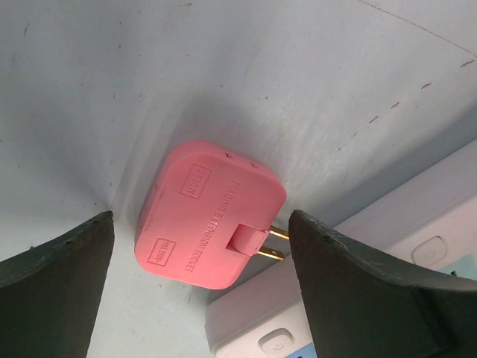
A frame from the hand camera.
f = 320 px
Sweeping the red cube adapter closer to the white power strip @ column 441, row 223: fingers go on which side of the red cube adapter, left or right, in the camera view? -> Left
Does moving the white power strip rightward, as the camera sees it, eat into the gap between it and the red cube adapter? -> No
